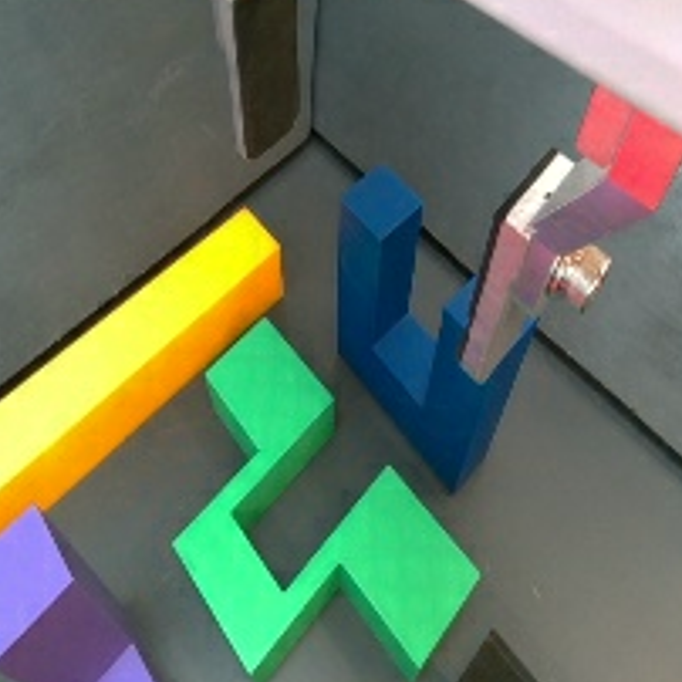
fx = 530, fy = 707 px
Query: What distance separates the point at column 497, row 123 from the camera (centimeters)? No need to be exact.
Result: 31 cm
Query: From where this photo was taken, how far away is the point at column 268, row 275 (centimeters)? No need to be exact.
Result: 34 cm
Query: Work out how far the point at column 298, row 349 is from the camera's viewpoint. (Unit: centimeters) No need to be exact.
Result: 34 cm
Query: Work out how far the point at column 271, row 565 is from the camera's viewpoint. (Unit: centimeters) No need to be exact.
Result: 28 cm
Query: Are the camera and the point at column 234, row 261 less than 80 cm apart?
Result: yes
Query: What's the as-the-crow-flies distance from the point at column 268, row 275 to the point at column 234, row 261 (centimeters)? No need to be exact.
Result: 2 cm
